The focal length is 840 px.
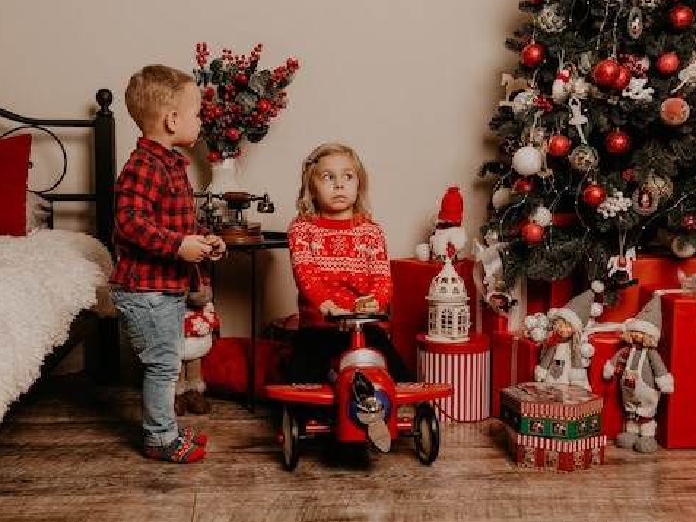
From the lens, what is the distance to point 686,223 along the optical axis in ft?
8.45

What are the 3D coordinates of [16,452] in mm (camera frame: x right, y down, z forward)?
(-924, 536, 2318)

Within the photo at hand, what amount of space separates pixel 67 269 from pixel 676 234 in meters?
1.84

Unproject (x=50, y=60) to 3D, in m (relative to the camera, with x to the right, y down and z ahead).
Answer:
(-1.12, -0.76, 3.12)

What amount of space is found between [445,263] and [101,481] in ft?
4.16

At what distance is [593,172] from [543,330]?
1.67ft

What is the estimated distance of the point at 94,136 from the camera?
122 inches

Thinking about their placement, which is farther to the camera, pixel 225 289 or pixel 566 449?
pixel 225 289

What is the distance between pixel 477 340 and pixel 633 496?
2.56 feet

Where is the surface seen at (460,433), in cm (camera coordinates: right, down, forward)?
(34, 52, 259)

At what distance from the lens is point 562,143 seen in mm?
2587

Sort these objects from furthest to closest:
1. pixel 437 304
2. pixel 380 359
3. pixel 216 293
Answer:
pixel 216 293 → pixel 437 304 → pixel 380 359

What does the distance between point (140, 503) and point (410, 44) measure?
202 cm

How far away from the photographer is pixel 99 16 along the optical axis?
10.2 ft

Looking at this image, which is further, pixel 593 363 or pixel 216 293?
pixel 216 293

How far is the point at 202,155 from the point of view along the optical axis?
3.19 metres

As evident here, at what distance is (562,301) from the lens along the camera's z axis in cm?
278

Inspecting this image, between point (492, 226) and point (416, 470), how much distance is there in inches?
36.3

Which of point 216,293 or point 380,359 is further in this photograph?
point 216,293

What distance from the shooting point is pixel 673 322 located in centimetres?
244

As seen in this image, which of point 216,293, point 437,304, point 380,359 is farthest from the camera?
point 216,293

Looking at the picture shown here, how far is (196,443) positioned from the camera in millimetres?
2394

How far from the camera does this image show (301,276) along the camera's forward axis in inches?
97.8
